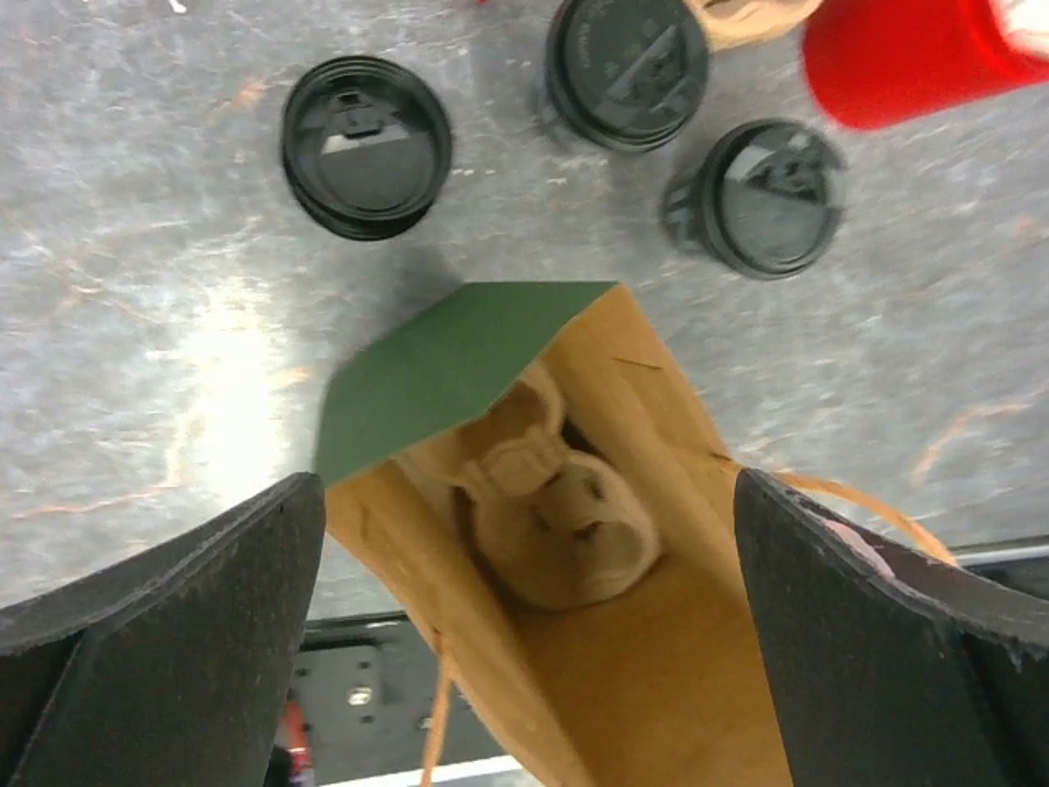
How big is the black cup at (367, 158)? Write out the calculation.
Actual size ≈ 9.9 cm
Opposite edges: (367, 56), (367, 240)
Size in pixels = 240 - 56 = 184 px
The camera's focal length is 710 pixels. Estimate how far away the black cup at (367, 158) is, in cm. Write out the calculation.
Depth = focal length · actual size / size in pixels = 710 · 9.9 / 184 = 38.2 cm
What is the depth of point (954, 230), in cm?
54.6
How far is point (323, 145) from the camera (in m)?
0.389
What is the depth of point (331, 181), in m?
0.389
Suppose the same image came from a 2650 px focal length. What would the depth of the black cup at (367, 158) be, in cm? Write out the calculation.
Depth = focal length · actual size / size in pixels = 2650 · 9.9 / 184 = 142.6 cm
